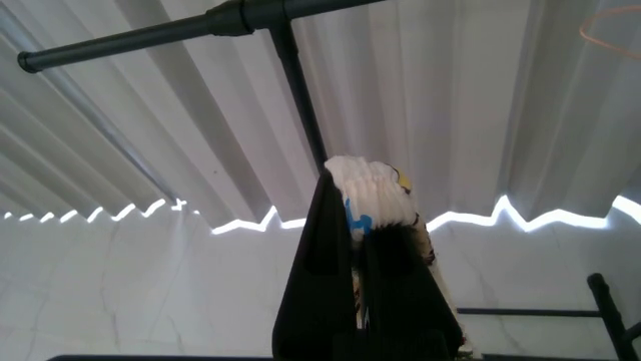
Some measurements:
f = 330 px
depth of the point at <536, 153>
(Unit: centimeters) 103.6 centimeters.
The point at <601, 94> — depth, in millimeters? 850 millimeters.
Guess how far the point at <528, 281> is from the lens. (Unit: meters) 1.132 meters.
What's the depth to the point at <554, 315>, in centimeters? 105.0 centimeters.
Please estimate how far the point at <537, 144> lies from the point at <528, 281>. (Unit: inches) 18.9 inches.
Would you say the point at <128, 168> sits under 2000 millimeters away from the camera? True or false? True.
